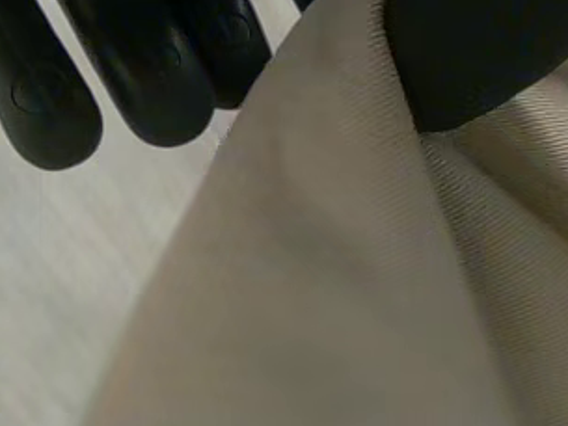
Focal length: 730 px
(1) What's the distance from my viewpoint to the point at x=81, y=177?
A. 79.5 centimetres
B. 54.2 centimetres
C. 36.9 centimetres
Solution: B.
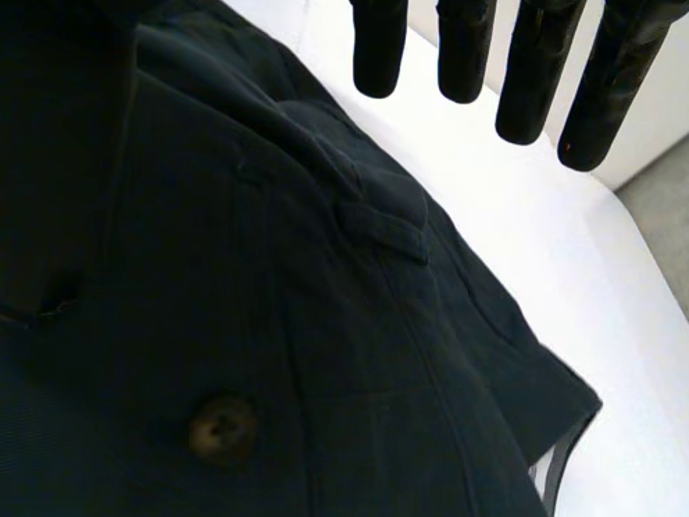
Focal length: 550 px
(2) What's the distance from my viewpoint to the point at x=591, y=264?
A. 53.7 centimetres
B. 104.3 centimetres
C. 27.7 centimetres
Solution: A.
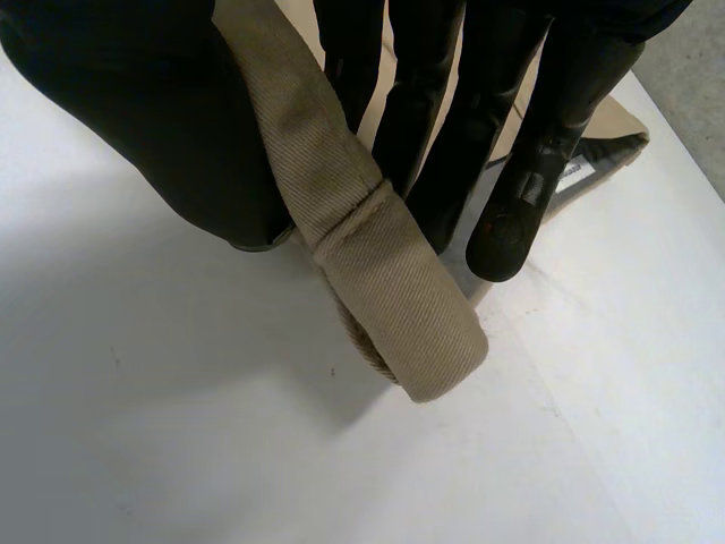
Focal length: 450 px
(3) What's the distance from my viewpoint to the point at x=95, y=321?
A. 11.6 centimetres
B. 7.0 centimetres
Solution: A.
